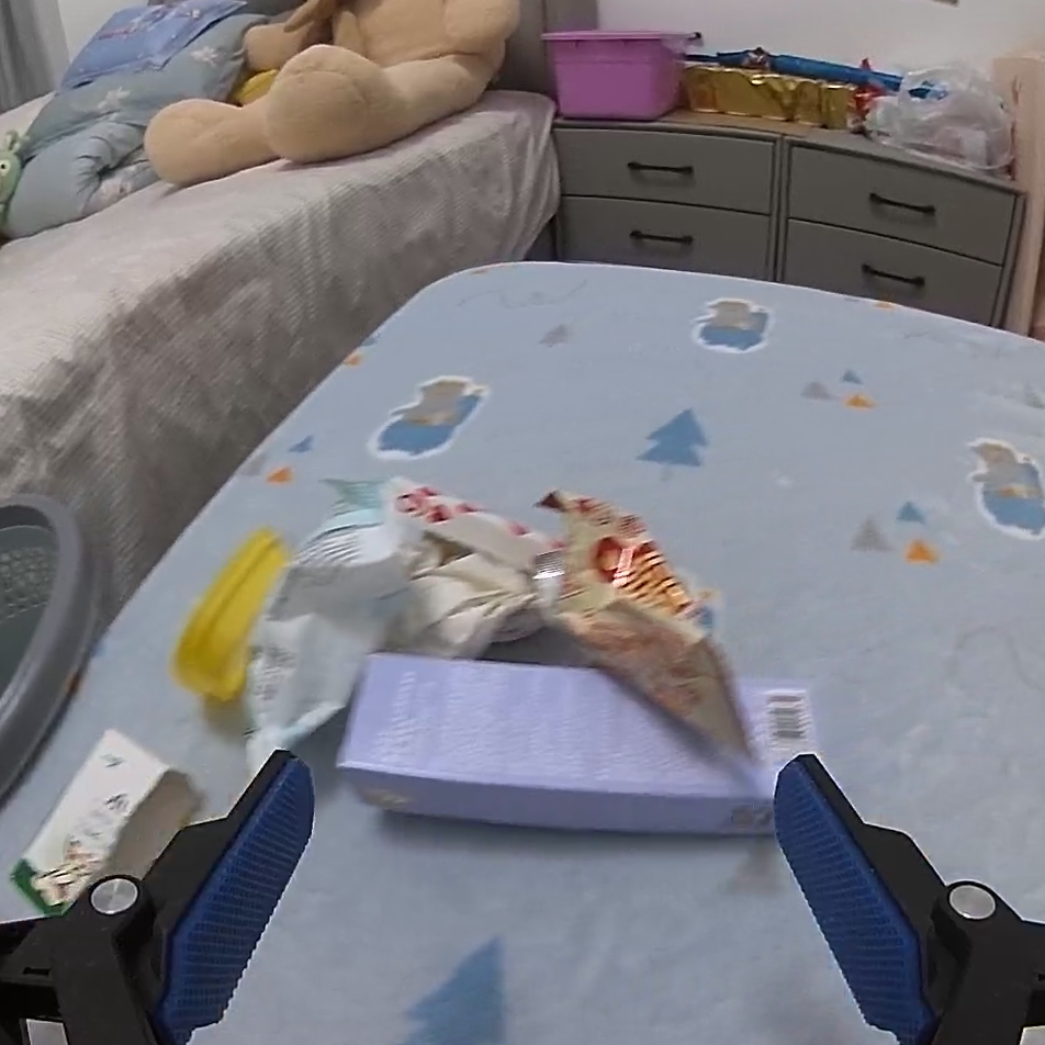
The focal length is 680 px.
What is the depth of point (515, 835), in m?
0.22
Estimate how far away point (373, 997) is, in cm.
18.1
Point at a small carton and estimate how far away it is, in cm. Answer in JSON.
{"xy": [126, 805], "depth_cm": 20.1}
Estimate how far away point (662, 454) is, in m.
0.35
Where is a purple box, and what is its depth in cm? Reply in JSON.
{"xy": [535, 745], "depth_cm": 19.9}
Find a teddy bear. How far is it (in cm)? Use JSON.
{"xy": [394, 42], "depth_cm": 95.0}
